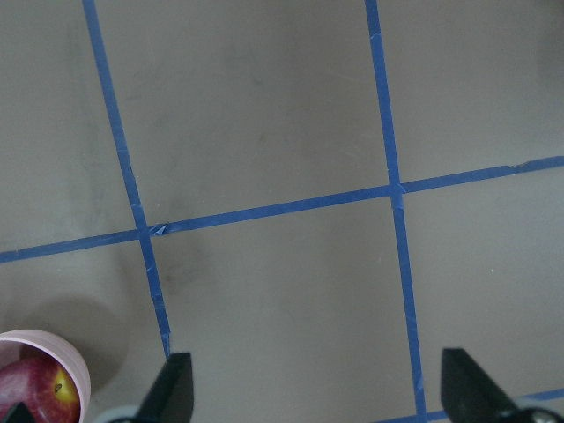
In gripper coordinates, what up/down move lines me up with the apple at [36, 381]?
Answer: 101 mm down.
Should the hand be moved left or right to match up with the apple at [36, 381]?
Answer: Left.
